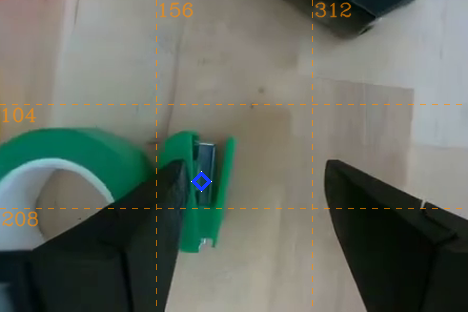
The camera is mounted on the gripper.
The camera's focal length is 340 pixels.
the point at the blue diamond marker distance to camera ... 11.4 cm.
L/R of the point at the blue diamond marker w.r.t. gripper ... Left.
